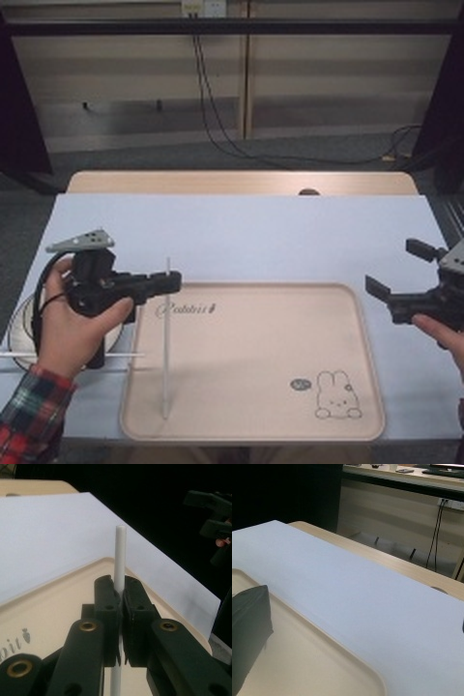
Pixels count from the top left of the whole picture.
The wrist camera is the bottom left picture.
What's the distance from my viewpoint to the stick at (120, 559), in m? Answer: 0.101
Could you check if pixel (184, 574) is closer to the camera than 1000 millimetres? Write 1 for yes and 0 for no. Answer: 1
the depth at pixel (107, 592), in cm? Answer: 9.4
